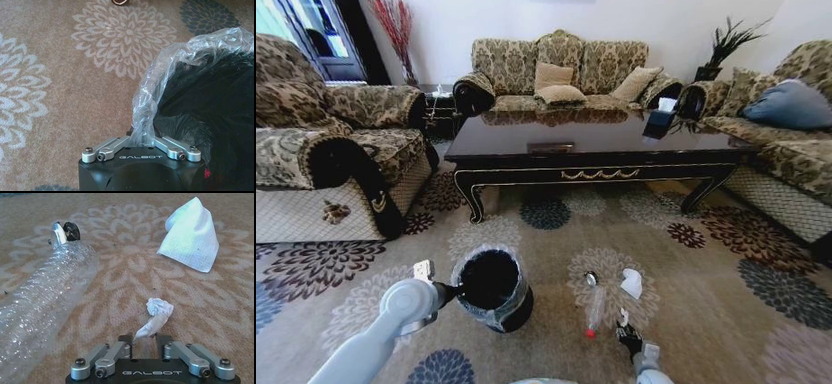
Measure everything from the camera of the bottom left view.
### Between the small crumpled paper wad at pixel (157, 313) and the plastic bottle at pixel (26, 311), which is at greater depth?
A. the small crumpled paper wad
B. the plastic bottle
A

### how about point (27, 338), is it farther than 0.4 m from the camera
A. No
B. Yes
A

